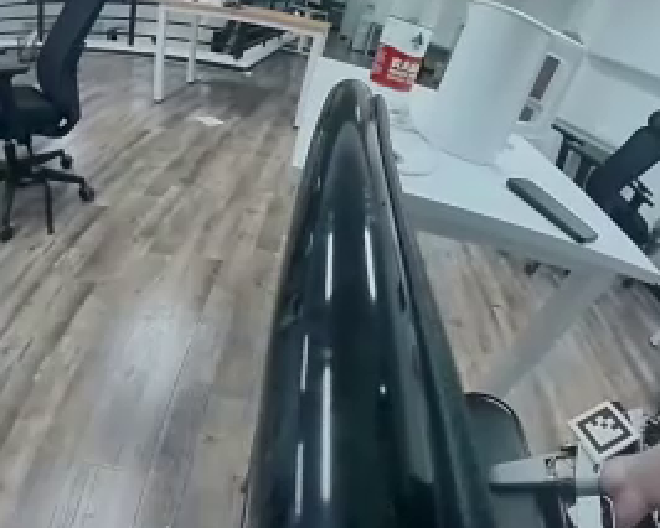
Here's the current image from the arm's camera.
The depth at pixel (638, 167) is 1.52 m.
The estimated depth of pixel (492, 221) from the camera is 0.44 m.
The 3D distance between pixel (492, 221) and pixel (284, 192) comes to 1.62 m.
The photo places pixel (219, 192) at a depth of 1.82 m.
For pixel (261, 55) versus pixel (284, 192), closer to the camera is pixel (284, 192).
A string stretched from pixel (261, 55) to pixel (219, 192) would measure 3.51 m.
